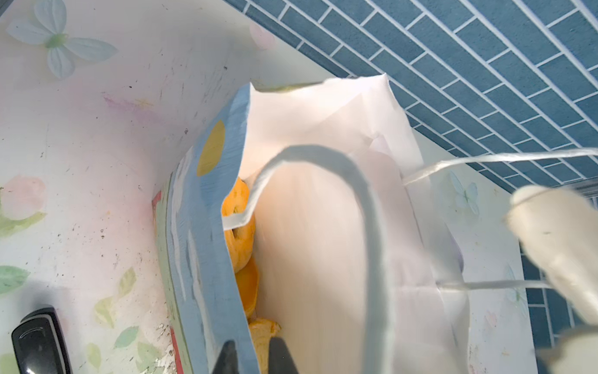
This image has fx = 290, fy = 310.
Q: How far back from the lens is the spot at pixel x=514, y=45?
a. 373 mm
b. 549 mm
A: b.
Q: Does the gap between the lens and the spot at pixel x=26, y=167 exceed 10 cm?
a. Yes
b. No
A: a.
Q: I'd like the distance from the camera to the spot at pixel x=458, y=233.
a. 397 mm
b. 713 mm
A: b.
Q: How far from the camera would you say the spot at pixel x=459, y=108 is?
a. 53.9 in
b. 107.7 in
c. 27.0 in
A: c.
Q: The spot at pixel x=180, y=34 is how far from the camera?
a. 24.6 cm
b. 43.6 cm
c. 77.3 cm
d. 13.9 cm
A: b.
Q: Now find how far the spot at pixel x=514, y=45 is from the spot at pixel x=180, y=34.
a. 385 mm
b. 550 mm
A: b.
